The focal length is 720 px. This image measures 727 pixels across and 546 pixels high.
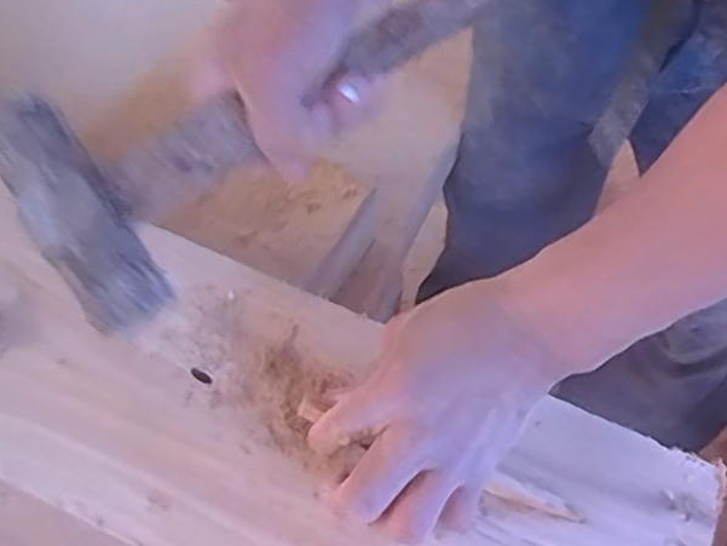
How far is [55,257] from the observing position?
1.180 ft

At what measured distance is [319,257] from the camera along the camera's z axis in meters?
0.534

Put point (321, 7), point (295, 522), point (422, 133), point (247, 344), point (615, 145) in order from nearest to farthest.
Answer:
point (321, 7)
point (295, 522)
point (247, 344)
point (615, 145)
point (422, 133)

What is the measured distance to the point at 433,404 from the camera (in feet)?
1.125

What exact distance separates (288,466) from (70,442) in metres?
0.123

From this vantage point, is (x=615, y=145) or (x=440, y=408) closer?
(x=440, y=408)

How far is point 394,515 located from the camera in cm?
34.3

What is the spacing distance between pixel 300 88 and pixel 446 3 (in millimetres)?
88

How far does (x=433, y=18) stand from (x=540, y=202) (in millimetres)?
403

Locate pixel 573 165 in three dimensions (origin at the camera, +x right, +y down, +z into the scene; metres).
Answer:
(0.200, -0.102, 0.675)

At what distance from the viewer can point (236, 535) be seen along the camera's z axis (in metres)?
0.389

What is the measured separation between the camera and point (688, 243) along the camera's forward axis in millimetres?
292

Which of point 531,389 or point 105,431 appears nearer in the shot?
point 531,389

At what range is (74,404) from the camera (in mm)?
422

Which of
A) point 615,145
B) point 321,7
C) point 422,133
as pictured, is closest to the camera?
point 321,7

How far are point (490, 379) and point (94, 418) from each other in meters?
0.228

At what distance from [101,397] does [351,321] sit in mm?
153

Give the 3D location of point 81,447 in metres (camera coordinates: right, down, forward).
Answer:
(-0.157, 0.097, 0.409)

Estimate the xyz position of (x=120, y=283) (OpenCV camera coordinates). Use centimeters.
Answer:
(-12.1, 0.5, 36.1)

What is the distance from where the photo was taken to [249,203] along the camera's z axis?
55.1cm

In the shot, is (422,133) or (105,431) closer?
(105,431)

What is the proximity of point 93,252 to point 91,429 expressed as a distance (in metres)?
0.115

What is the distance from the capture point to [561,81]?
0.545 meters
